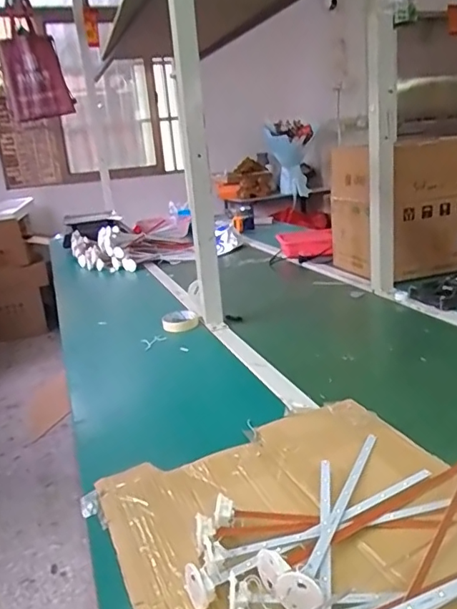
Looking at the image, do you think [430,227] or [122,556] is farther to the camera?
[430,227]

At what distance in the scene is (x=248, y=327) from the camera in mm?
1190

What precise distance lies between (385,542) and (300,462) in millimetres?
150

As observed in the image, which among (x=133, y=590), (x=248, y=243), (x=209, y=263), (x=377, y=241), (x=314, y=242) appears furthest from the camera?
(x=248, y=243)

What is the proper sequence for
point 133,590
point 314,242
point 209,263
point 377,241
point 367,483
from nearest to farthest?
1. point 133,590
2. point 367,483
3. point 209,263
4. point 377,241
5. point 314,242

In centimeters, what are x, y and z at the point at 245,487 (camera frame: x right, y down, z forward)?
(2.0, 21.1, 60.4)

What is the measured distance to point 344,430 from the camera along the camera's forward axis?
68.3 centimetres

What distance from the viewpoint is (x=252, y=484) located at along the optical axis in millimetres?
608

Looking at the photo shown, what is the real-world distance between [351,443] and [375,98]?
0.89m

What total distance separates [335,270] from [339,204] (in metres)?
0.19

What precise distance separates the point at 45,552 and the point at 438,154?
163.5 cm

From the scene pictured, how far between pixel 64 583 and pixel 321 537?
4.304 ft

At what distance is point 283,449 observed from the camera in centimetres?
65.1

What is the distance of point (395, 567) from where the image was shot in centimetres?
44.7

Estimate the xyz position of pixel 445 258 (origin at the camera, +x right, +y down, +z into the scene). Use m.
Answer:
(0.585, -0.124, 1.417)

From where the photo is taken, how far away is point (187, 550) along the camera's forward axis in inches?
19.90

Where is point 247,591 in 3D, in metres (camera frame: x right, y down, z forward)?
(0.016, 0.237, 0.431)

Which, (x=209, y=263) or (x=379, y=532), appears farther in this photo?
(x=209, y=263)

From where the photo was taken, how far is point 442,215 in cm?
139.7

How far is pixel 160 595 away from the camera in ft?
1.53

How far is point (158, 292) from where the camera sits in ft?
5.83

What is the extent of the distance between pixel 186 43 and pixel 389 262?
0.71 m

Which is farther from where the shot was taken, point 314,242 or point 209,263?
point 314,242
